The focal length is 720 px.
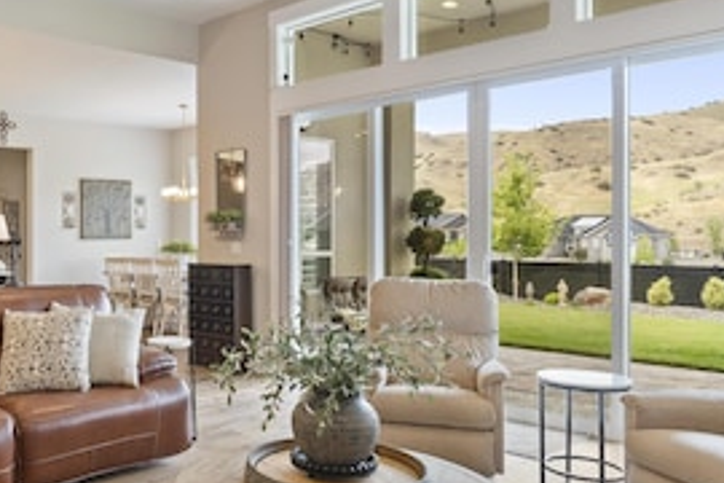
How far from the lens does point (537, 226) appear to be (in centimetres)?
519

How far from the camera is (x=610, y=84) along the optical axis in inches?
192

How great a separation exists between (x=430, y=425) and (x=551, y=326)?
5.77 feet

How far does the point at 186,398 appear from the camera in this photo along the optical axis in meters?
3.83

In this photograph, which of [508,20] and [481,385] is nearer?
[481,385]

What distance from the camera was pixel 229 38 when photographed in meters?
6.61

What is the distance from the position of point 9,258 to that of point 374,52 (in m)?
6.51

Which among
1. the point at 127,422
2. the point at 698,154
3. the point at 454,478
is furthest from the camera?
the point at 698,154

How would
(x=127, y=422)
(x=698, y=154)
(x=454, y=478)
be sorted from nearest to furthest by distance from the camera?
(x=454, y=478)
(x=127, y=422)
(x=698, y=154)

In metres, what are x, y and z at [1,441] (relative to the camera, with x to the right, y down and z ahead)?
(-1.62, 0.91, 2.94)

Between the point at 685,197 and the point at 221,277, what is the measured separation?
140 inches

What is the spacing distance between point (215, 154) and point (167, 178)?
5.04 metres

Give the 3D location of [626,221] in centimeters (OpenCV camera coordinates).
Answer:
(147, -11, 485)

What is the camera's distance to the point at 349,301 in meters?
6.28

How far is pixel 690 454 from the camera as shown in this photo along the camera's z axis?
311cm

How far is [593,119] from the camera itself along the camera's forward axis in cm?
498

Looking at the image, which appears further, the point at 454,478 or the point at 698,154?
the point at 698,154

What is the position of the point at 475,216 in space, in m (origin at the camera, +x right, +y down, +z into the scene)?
(0.71, -0.17, 5.37)

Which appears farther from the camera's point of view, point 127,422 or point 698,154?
point 698,154

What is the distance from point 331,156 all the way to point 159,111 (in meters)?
4.26

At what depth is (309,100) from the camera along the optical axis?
607 cm

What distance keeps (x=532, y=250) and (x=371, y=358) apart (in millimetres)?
3046

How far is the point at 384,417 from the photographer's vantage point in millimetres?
3699
